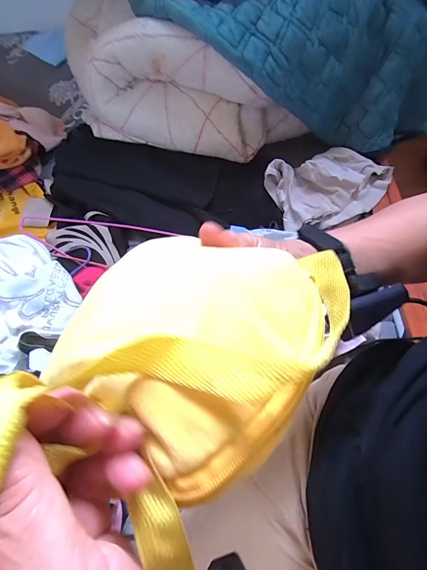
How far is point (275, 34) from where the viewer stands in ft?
1.92

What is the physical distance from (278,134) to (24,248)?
2.068 ft

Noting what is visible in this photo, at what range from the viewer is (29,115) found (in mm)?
787

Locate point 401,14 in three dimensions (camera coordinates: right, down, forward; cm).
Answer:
(35.6, -51.2, 60.6)

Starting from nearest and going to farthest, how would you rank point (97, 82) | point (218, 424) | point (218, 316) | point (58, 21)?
point (218, 424), point (218, 316), point (97, 82), point (58, 21)

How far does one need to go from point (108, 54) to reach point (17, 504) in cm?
76.5

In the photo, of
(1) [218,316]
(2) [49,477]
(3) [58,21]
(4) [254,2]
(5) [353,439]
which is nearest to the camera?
(2) [49,477]

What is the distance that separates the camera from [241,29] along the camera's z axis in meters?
0.58

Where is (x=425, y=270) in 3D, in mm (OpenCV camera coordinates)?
(213, -15, 321)

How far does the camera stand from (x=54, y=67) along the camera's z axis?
100.7 centimetres

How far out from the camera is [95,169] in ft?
2.35

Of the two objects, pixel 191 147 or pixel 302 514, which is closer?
pixel 302 514

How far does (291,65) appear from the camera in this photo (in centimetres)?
60.1

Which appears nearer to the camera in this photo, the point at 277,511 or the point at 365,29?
the point at 277,511

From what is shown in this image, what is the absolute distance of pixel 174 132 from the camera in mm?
705

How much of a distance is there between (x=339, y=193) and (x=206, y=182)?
0.28 meters

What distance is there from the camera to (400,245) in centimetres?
30.1

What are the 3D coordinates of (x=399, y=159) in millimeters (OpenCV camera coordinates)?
(731, -490, 1257)

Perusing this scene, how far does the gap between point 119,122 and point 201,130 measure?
0.18 meters

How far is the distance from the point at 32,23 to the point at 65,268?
5.218ft

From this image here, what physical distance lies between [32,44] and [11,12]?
2.245 feet

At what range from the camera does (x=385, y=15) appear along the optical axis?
60.4 centimetres

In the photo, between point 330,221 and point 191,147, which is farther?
point 191,147
